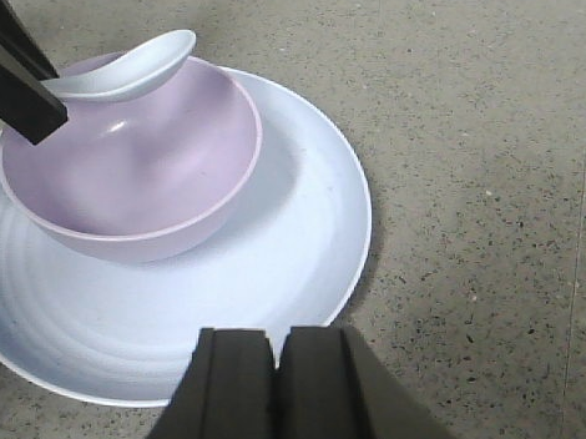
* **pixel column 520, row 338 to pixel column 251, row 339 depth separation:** 22.1 centimeters
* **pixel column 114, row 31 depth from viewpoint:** 45.9 centimeters
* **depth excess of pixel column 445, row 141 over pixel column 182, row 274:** 7.6 centimeters
